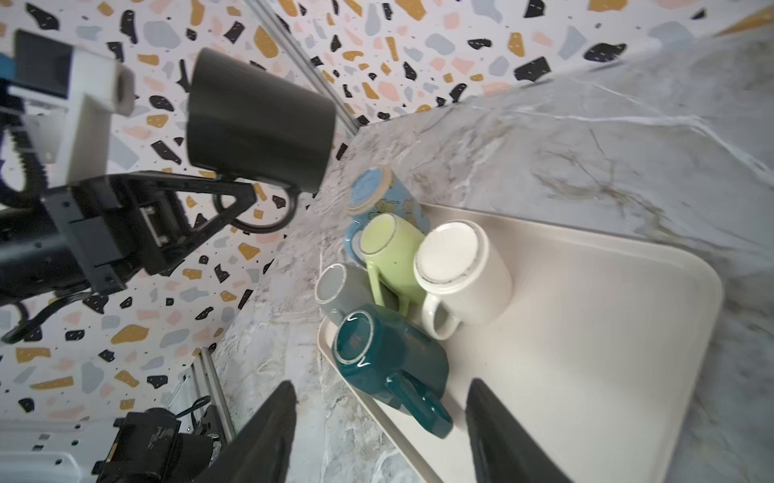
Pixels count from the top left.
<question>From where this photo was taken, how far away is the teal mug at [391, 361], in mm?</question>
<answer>236 millimetres</answer>
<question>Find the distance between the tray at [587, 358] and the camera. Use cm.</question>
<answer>22.9 centimetres</answer>
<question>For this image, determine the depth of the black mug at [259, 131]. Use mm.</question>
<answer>194 millimetres</answer>
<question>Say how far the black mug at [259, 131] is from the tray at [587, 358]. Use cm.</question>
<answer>31.1 centimetres</answer>
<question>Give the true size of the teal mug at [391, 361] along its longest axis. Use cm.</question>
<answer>12.7 centimetres</answer>
